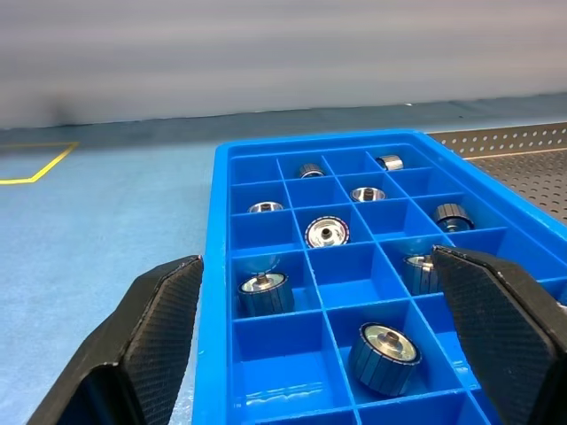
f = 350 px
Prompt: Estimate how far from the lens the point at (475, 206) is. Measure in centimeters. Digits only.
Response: 28.6

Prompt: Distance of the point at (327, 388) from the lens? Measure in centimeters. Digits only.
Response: 19.0

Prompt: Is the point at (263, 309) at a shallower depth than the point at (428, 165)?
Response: yes

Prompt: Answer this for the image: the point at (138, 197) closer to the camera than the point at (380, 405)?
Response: no

